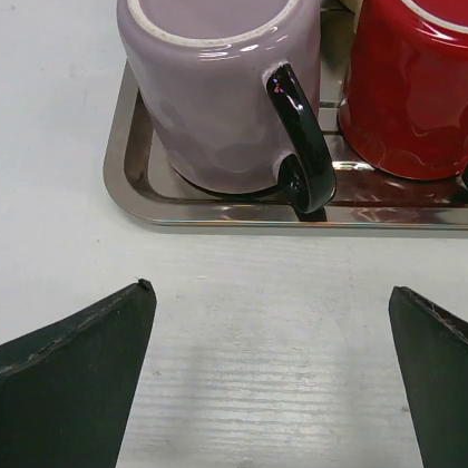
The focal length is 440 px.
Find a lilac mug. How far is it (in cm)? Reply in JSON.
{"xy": [217, 44], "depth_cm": 15.8}
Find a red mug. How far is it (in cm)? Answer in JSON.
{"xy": [450, 45], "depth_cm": 16.8}
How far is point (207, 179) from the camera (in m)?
0.221
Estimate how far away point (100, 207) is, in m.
0.230
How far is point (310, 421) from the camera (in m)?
0.187
